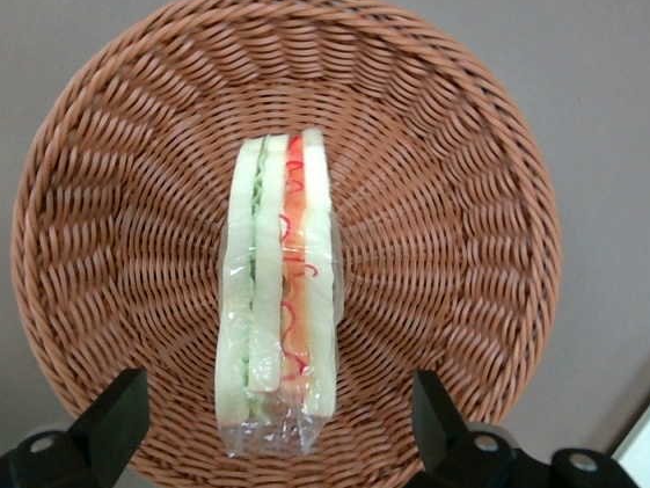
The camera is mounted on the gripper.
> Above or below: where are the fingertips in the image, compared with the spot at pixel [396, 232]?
below
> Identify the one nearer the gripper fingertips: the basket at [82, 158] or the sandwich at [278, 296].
the sandwich
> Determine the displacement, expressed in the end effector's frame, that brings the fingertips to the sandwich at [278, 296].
left: 0.4 cm, up: 2.0 cm, forward: 3.4 cm
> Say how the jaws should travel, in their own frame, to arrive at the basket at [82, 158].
left: 11.6 cm, up: 7.9 cm, forward: 9.7 cm
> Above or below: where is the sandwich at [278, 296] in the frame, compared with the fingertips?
above
